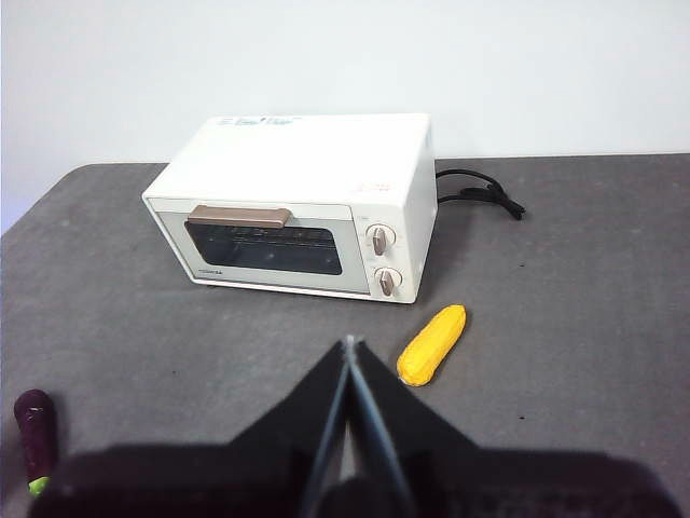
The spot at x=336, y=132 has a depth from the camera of 684 mm.
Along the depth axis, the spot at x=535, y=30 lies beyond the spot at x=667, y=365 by 182 mm.
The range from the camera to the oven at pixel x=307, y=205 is 586 mm.
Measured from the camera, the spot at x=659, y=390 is 556 mm away.
